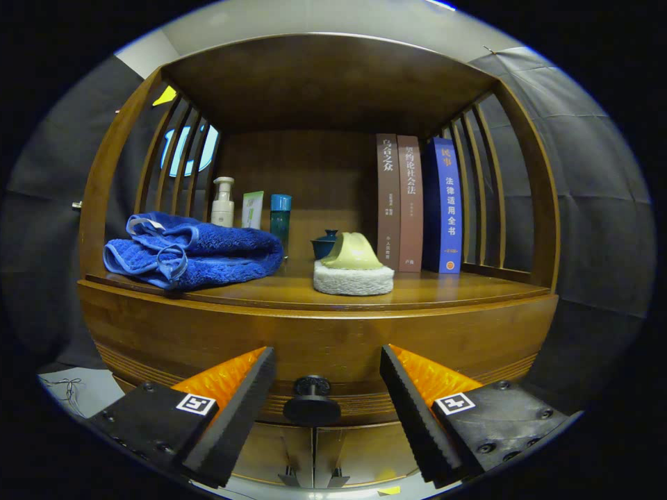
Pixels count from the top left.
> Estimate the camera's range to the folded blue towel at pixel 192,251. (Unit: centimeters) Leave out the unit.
17.8
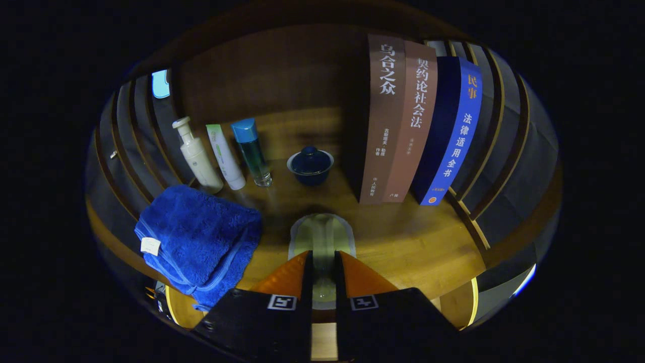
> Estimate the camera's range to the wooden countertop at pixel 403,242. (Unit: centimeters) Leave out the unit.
19.4
